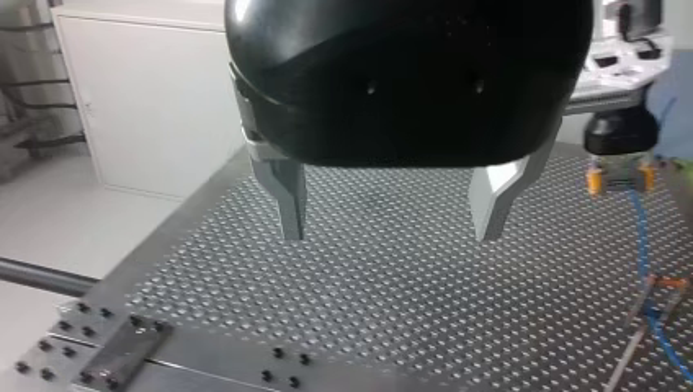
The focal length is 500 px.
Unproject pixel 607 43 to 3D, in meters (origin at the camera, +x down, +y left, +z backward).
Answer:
(-0.157, -0.238, -0.465)

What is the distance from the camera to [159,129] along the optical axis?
184.4cm

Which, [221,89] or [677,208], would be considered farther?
[221,89]

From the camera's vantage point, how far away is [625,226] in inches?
30.38

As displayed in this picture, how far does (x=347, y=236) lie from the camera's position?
0.723m

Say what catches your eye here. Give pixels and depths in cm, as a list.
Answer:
- thin post [636, 335]: 44.9 cm

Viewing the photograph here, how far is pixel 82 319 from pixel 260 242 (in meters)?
0.236

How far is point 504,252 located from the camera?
0.705m

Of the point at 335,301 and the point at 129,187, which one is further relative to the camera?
the point at 129,187

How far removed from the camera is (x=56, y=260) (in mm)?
1690

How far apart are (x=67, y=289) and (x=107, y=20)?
1.298 m

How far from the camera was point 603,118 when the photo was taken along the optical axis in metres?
0.521

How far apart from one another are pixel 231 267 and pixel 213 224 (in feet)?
0.347

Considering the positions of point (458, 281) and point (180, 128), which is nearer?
point (458, 281)

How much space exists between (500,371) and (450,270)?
16.6 cm

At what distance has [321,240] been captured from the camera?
710 mm

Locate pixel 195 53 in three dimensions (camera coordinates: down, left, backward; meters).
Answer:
(-0.523, 0.517, -1.643)

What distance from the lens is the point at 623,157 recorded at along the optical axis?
1.772ft
